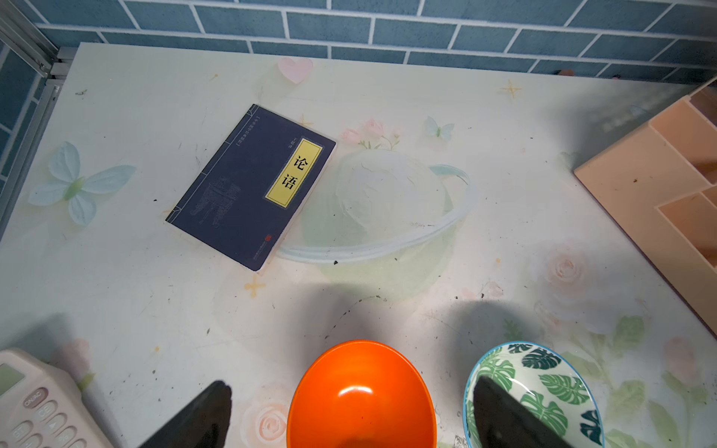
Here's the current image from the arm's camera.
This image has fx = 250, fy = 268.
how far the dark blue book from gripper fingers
26.6 cm.
